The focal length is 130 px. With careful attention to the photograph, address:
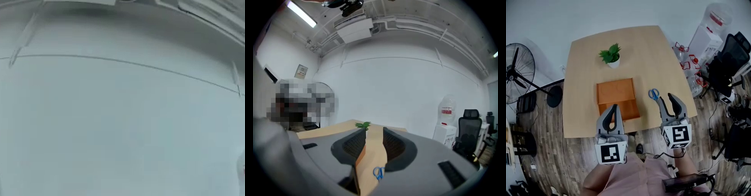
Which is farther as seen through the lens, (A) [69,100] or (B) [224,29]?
(B) [224,29]

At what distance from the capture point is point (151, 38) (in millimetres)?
1596

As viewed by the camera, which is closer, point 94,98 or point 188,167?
point 188,167

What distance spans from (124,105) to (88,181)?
2.004 ft

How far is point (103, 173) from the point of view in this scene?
833 mm

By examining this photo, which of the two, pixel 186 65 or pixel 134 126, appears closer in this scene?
pixel 134 126

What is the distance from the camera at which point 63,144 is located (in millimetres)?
928

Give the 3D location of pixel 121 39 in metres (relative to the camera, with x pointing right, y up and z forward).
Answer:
(-0.036, 0.607, 1.517)

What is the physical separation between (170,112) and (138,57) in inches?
25.00

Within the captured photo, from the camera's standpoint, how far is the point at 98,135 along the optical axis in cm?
97.1

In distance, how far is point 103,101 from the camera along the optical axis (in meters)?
1.11

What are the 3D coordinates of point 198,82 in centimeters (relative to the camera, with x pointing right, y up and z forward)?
(78.8, 20.8, 134.3)

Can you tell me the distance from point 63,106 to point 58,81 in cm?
23.7

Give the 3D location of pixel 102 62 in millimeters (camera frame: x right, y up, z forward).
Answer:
(-183, 319, 1325)

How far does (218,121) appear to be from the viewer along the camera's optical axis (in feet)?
3.66

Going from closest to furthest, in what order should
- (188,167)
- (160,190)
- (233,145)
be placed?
(160,190), (188,167), (233,145)

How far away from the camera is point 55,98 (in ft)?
3.62

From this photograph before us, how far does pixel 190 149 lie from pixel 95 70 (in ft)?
3.47

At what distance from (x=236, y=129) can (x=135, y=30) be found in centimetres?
161.9

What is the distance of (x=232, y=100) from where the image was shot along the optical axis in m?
1.29

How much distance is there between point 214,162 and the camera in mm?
889

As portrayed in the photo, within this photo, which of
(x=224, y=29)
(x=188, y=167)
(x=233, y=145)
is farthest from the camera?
(x=224, y=29)

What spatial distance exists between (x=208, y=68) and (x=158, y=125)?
3.522 feet
